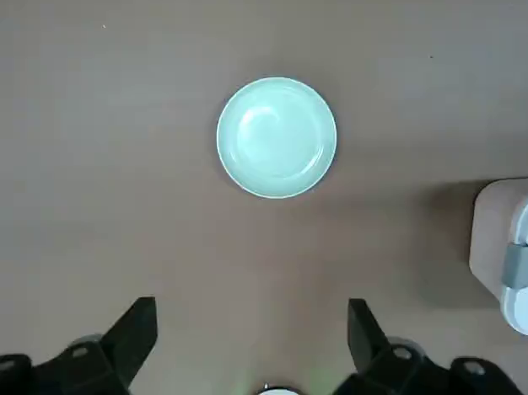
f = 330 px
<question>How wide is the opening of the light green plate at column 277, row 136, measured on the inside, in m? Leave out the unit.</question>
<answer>0.184</answer>
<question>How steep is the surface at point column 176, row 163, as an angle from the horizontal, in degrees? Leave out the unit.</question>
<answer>0</answer>
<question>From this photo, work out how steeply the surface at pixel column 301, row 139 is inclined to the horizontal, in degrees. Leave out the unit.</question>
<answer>2</answer>
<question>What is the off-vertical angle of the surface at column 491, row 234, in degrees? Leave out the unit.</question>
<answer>10</answer>
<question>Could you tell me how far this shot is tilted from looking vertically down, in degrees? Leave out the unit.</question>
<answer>13</answer>
